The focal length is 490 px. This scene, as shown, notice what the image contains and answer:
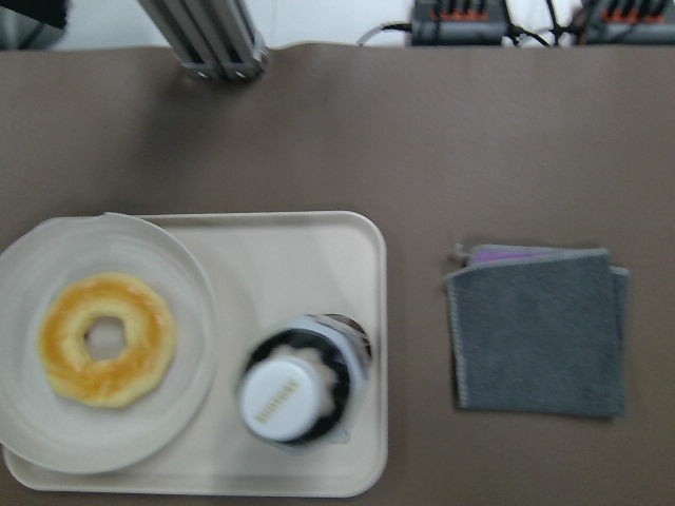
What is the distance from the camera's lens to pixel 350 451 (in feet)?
1.25

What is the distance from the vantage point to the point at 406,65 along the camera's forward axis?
421mm

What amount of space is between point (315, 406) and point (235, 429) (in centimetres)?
20.1

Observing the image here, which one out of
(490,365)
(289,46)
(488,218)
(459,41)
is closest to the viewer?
(490,365)

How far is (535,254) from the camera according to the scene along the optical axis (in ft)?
1.26

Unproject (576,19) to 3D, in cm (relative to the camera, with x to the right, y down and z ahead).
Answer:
(23.5, -22.9, 48.0)

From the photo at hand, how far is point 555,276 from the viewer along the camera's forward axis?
38.1 cm

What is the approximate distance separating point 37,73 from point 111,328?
0.814 ft

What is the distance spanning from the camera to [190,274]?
39.7 centimetres

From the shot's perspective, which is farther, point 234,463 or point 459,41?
point 459,41

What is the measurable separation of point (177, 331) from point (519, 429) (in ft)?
0.92

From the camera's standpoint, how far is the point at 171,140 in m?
0.43

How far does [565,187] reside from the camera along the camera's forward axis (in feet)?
1.31

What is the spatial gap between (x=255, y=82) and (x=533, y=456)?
0.38m

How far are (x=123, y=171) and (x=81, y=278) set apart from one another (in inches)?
3.89

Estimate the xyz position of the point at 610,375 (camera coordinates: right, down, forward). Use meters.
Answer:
(0.205, 0.094, 0.369)

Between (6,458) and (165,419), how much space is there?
13.5cm

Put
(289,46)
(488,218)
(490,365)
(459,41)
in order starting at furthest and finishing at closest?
(459,41) → (289,46) → (488,218) → (490,365)

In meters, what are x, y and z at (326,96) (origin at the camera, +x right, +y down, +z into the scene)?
(-0.011, -0.134, 0.422)

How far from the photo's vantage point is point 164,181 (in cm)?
42.2

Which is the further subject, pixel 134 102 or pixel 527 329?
pixel 134 102

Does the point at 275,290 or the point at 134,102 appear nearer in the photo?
the point at 275,290

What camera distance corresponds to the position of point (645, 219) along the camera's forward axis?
39.0 cm
